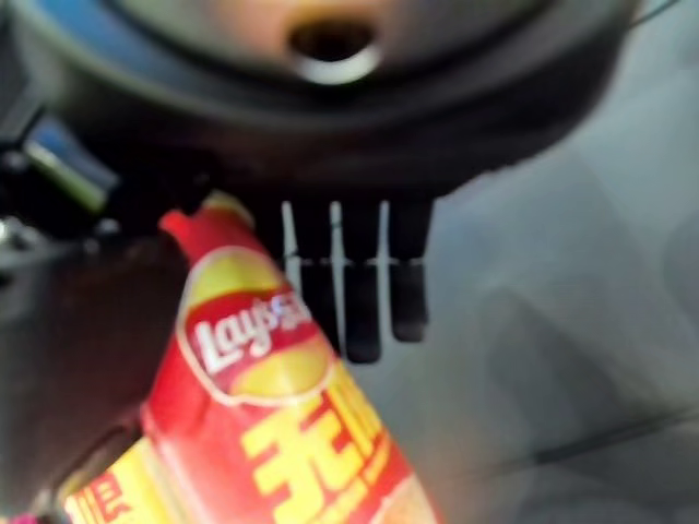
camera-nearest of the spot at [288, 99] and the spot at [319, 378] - The spot at [288, 99]
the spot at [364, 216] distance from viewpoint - 3.6 inches
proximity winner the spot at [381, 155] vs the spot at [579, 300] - The spot at [381, 155]
